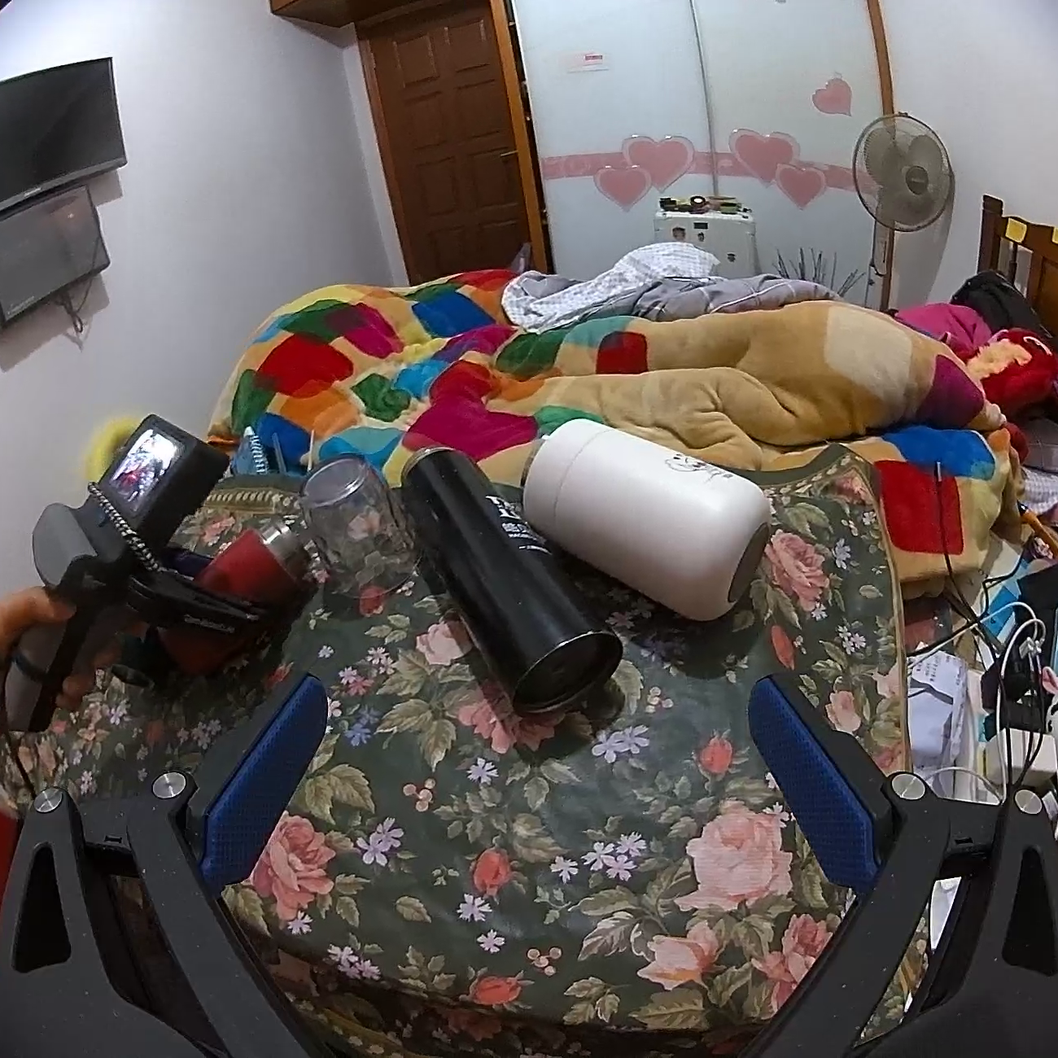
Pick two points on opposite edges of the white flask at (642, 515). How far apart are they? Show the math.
True span ≈ 7.6 cm
Edge pixels: (616, 578), (671, 450)
Span in the image = √((671 - 616)² + (578 - 450)²) = 139 px
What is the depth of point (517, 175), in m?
2.09
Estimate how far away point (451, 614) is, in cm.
31.6
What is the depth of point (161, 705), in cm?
29.3
